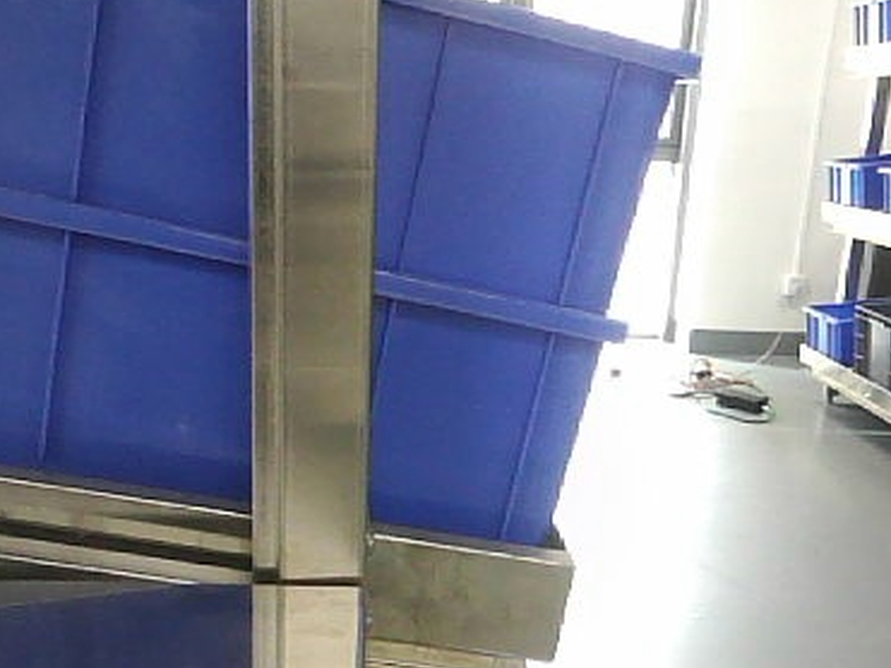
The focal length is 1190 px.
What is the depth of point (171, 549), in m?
0.71
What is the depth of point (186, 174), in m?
0.69
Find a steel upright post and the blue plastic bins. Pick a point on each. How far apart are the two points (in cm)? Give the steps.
Steel upright post: at (308, 260), depth ≈ 62.3 cm
Blue plastic bins: at (66, 260), depth ≈ 70.1 cm
Difference in the image plane ≈ 15.2 cm
Depth difference = 70.1 − 62.3 = 7.8 cm
Distance = √(difference in the image plane² + depth difference²) = √(15.2² + 7.8²) = 17.1 cm
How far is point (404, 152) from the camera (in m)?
0.69
